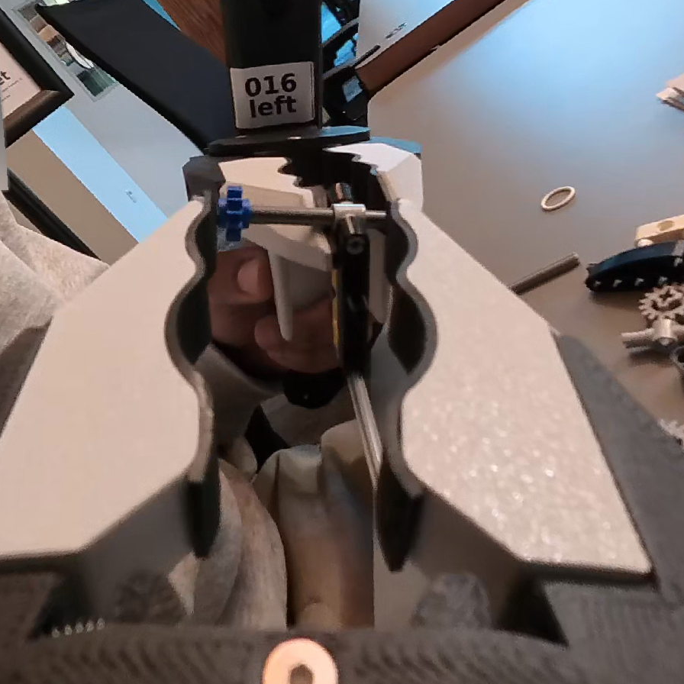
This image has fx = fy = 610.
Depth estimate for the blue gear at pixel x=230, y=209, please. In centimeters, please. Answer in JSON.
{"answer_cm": 14.7}
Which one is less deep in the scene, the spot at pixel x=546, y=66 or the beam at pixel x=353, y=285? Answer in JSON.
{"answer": "beam at pixel x=353, y=285"}
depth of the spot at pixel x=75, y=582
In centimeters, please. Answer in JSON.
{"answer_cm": 6.5}
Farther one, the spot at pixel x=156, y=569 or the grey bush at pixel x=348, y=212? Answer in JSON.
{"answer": "grey bush at pixel x=348, y=212"}
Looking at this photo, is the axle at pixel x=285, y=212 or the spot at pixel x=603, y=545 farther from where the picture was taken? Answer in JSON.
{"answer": "axle at pixel x=285, y=212"}
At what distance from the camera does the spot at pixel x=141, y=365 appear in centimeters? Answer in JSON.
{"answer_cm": 8.5}
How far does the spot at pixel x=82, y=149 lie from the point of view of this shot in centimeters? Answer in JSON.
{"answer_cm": 370.9}
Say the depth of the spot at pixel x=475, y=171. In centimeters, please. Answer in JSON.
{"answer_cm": 38.3}
